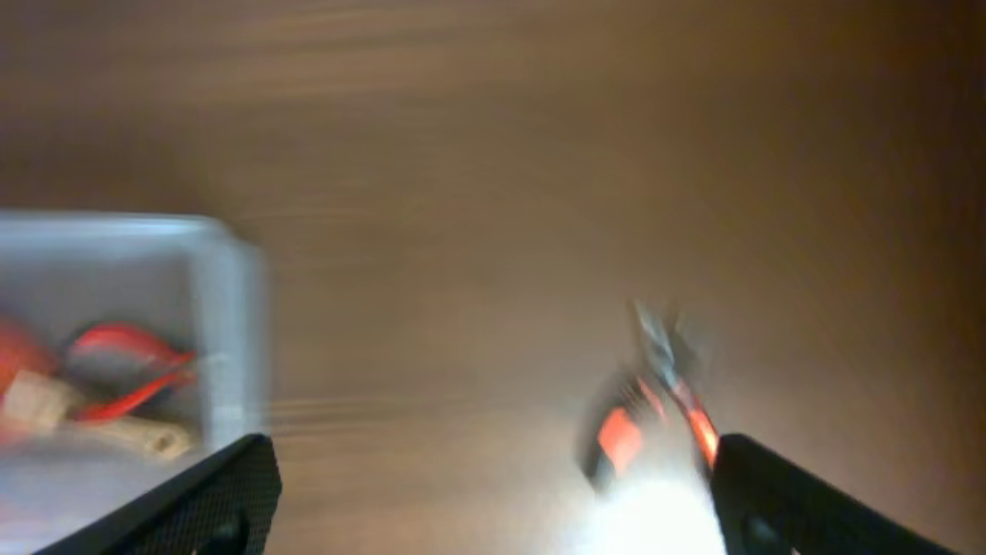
the container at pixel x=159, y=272 left-right relation to gripper = left
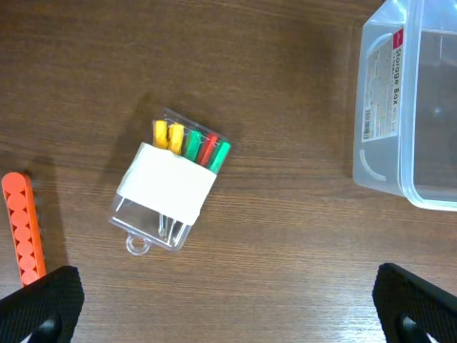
the container at pixel x=444, y=123 left-right relation to gripper = right
